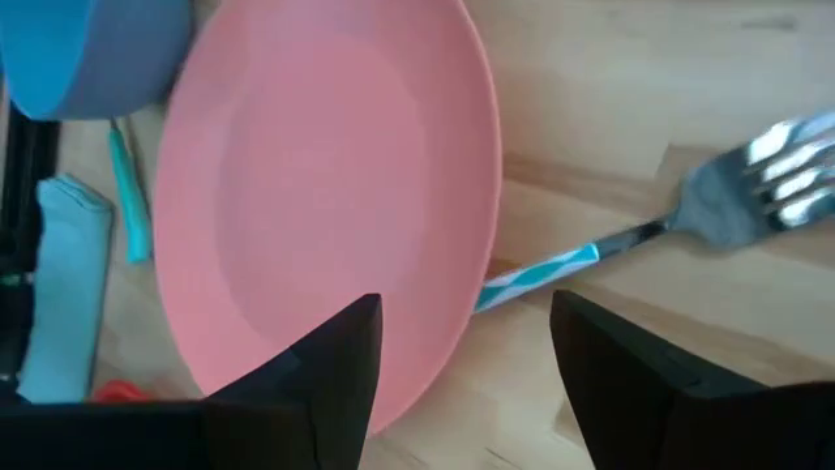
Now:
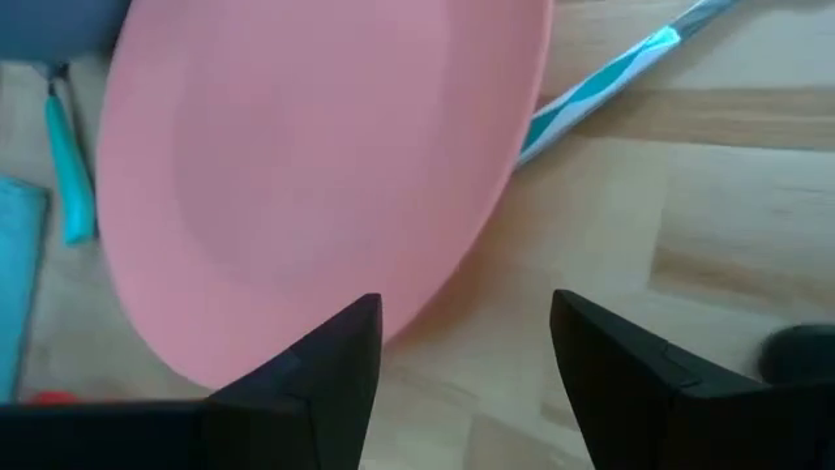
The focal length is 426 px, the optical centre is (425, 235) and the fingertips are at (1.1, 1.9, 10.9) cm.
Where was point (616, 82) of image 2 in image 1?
[545, 281]
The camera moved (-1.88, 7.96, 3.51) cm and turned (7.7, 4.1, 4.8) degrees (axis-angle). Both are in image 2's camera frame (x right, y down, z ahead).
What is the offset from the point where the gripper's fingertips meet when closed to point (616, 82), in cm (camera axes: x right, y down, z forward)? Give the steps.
In image 1: (545, 281)
Lens distortion: small
With the camera's turn undone = (545, 281) rotated by (-7.7, -4.1, -4.8) degrees = (521, 330)
Disparity in y = 330 - 82 = 248 px
Pixels from centre = 330 - 235 = 95 px
Depth = (focal length * move down - pixels from centre * move ahead) / disparity = (426 * 7.96 - 95 * 3.51) / 248 = (3390.96 - 333.45) / 248 = 3057.51 / 248 = 12.3 cm
Right of the camera = (x - centre x) * depth / focal length = (616 - 425) * 12.3 / 426 = 5.5 cm
Down from the camera = (y - centre y) * depth / focal length = (82 - 235) * 12.3 / 426 = -4.4 cm
Offset = (right, down, depth) - fingertips = (5.5, -4.4, 12.3) - (1.1, 1.9, 10.9) = (4.4, -6.3, 1.4) cm
Between the fingers? no
